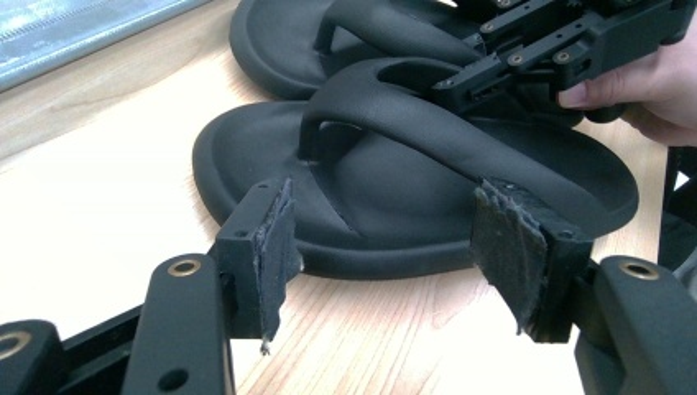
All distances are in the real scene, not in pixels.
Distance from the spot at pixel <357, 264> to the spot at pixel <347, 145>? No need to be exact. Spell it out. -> sixty-six millimetres
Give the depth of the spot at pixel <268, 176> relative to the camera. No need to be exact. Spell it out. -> one hundred seventy-seven millimetres
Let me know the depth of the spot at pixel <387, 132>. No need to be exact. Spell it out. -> one hundred fifty-two millimetres
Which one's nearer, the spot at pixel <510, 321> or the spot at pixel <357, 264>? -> the spot at pixel <357, 264>
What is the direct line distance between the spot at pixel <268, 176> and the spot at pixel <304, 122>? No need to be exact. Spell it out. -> thirty-two millimetres
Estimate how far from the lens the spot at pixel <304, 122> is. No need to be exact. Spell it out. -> one hundred seventy-three millimetres
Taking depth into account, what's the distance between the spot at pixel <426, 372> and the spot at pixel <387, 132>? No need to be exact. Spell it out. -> one hundred seventeen millimetres
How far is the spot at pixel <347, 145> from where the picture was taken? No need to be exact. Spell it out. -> one hundred ninety-four millimetres
